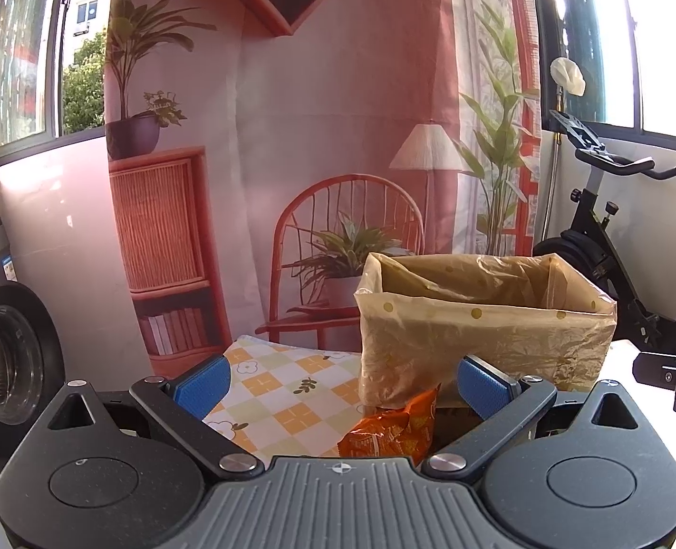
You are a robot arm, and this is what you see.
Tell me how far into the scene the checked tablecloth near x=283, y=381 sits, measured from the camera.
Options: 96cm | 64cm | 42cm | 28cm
64cm
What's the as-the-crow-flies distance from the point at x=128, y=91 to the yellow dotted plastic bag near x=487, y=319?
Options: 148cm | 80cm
80cm
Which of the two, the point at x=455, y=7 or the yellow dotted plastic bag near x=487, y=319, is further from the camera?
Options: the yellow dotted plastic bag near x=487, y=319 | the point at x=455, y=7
the point at x=455, y=7
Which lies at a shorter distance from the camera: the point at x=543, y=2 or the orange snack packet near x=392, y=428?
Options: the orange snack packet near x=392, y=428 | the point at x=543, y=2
the orange snack packet near x=392, y=428
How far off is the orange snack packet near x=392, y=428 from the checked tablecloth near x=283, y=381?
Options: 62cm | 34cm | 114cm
34cm
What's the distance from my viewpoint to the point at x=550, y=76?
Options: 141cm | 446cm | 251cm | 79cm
141cm
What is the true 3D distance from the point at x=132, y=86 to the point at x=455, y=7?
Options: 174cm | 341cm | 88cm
88cm
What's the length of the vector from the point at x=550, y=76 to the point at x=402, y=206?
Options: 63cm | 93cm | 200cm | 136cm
136cm
